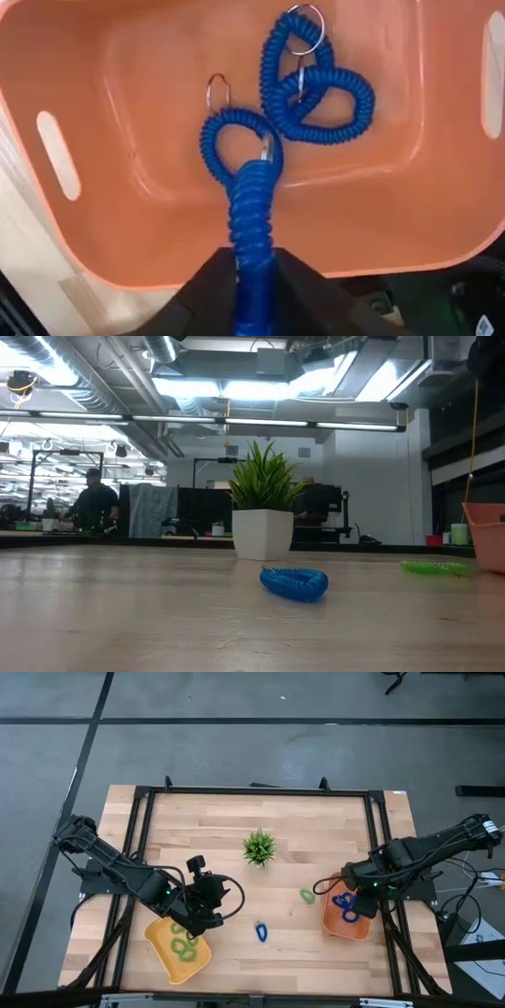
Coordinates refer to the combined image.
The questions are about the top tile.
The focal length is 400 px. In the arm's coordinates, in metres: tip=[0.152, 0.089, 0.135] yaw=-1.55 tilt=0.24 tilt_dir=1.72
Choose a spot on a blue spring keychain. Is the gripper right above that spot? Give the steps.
Blue spring keychain: pixel (246, 206)
Spot straight below the gripper: (254, 274)
Offset right in the picture ~ -0.004 m
Offset up in the picture ~ 0.019 m
Picture right, in the arm's axes = (cos(yaw), sin(yaw)) = (cos(-1.55), sin(-1.55)) = (0.021, -1.000)
Picture up, in the arm's axes = (-sin(yaw), cos(yaw)) = (1.000, 0.021)
Move = offset right * picture right + offset up * picture up = -0.004 * (0.021, -1.000) + 0.019 * (1.000, 0.021) = (0.019, 0.004) m
New position = tip + move = (0.152, 0.089) + (0.019, 0.004) = (0.171, 0.093) m
Distance to move = sqrt(0.019**2 + 0.004**2) = 0.019 m
Lined up (within 0.02 m)? 0.019 < 0.02, so yes
